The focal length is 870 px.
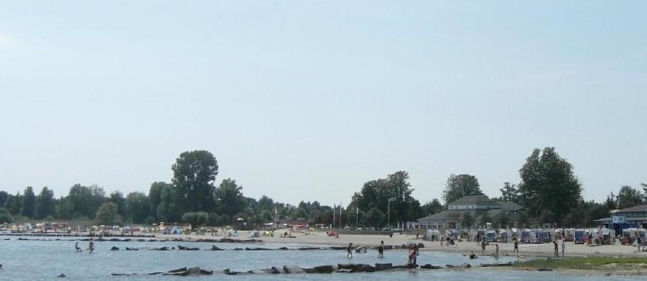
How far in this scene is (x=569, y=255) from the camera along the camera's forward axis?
235 feet

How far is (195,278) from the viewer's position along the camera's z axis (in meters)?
56.7

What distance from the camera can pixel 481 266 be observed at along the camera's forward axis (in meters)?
61.3

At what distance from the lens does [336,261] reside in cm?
8007

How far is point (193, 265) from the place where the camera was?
76708 mm

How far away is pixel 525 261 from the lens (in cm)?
6529

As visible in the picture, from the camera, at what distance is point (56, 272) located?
67.2 meters

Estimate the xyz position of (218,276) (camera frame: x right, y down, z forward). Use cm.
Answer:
(-680, 889, 5793)

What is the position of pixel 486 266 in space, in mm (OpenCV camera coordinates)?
(11458, 8922, 60506)

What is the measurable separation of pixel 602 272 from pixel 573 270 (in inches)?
125

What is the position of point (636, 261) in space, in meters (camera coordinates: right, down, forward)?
(21.01, 8.14, 56.71)

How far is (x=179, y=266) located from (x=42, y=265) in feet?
38.8

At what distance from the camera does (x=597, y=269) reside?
51719 mm

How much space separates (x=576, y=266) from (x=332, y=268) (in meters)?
16.8

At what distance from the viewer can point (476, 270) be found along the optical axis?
57652 mm
